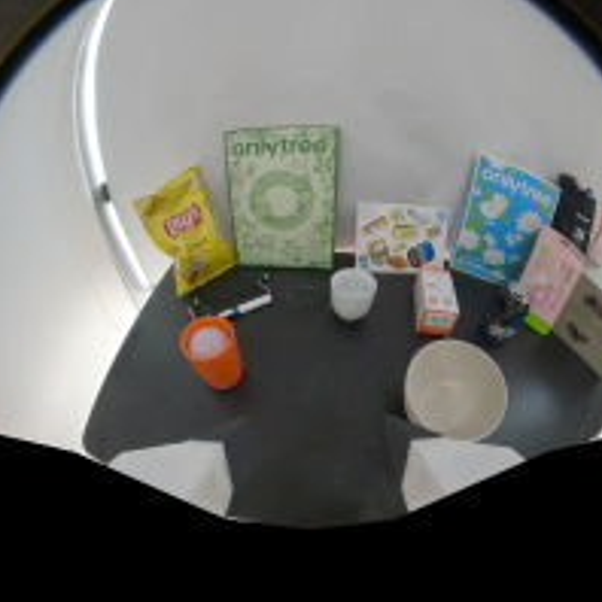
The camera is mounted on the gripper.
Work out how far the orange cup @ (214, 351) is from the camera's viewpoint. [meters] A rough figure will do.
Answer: 0.32
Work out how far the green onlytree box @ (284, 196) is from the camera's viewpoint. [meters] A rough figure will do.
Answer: 0.47
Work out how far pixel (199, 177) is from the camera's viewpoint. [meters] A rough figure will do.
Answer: 0.47
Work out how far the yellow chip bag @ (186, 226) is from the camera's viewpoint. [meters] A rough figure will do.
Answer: 0.47
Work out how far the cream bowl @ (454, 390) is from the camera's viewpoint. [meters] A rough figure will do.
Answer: 0.33
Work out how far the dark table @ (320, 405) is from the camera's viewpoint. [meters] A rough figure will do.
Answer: 0.34
